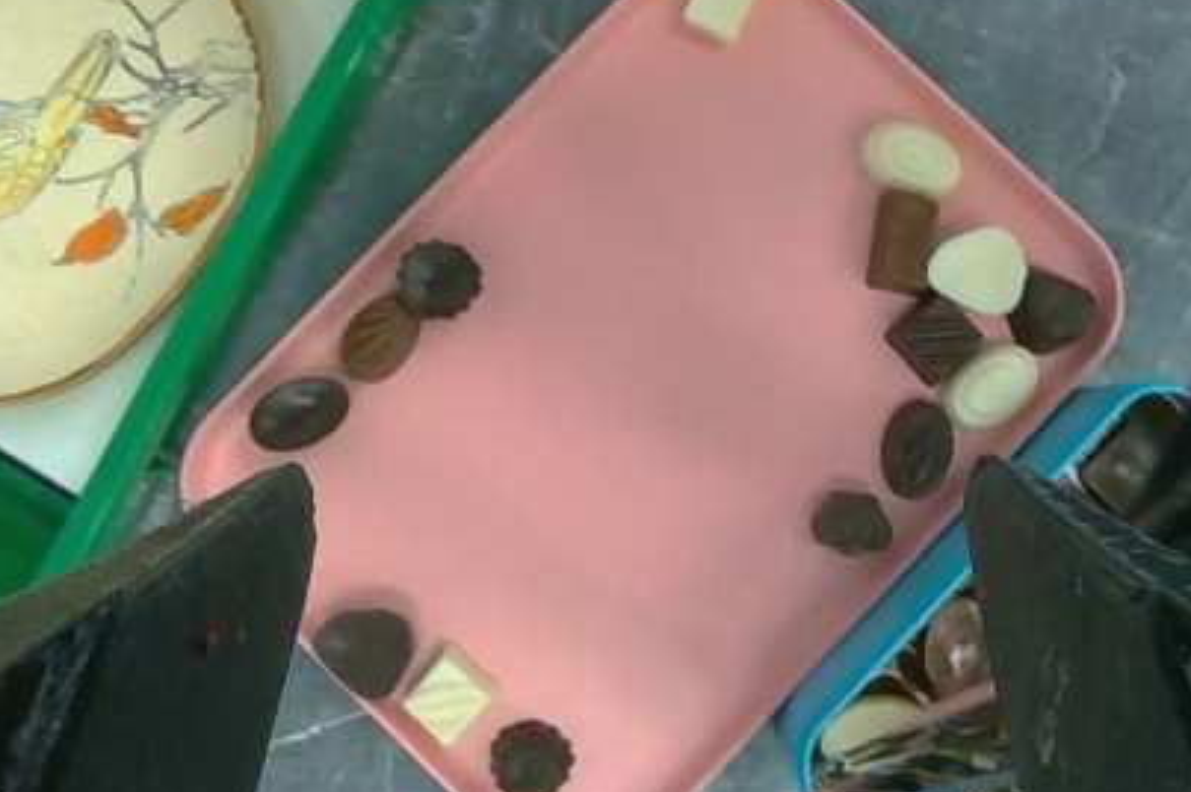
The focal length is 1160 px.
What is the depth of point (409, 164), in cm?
43.8
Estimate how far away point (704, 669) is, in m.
0.421
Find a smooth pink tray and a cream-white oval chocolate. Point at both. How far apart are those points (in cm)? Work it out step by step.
Smooth pink tray: at (595, 462), depth ~ 42.8 cm
Cream-white oval chocolate: at (905, 158), depth ~ 42.4 cm
Gap across the image ~ 15.9 cm
Depth gap = 42.8 - 42.4 = 0.4 cm
Total distance = sqrt(gap across the image**2 + depth gap**2) = sqrt(15.9**2 + 0.4**2) = 15.9 cm
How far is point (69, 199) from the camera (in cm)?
41.4
